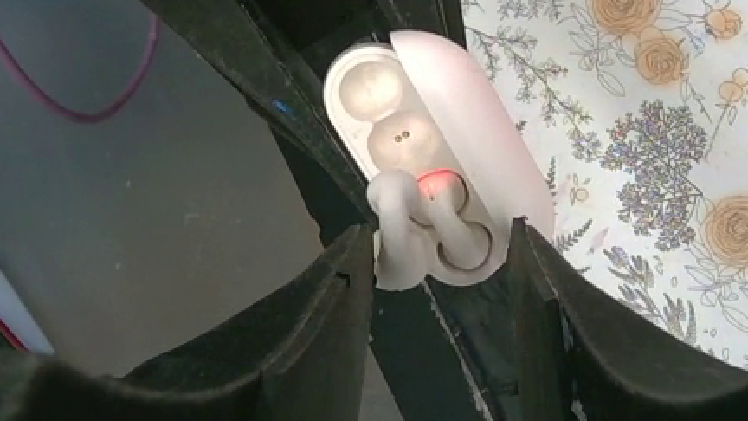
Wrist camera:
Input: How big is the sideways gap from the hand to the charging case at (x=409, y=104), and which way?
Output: Approximately 0.008 m to the left.
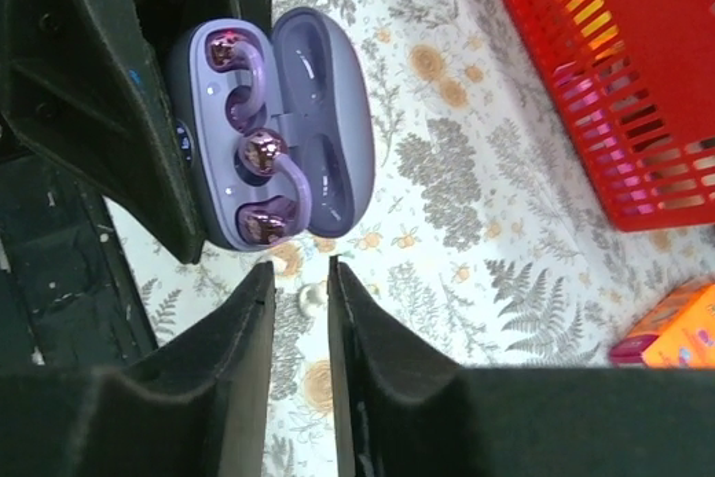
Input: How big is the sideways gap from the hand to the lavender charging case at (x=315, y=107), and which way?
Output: Approximately 0.004 m to the right.
